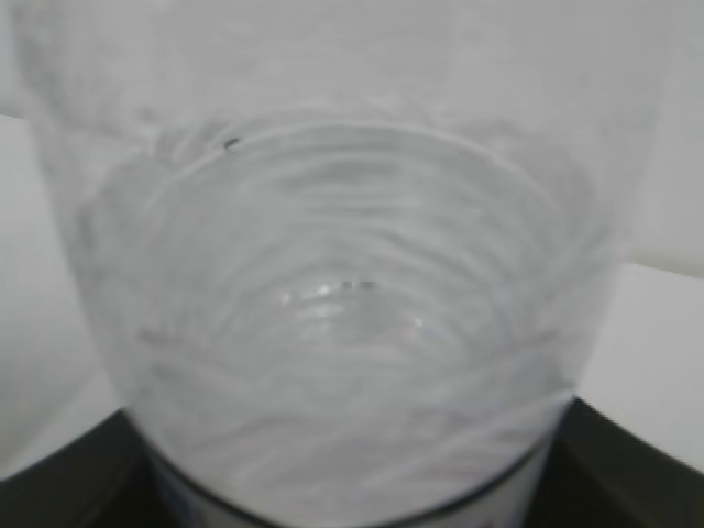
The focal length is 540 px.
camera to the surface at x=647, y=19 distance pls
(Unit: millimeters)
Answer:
I'd estimate 311 millimeters.
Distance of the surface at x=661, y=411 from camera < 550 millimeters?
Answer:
Yes
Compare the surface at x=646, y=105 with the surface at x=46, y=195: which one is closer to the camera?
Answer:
The nearer one is the surface at x=646, y=105.
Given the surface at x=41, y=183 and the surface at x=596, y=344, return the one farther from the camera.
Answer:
The surface at x=41, y=183, by depth.
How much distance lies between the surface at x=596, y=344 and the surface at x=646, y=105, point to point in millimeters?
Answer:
It comes to 151 millimeters.
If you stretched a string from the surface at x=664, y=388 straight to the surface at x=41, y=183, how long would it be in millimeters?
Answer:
Estimated: 488 millimeters.
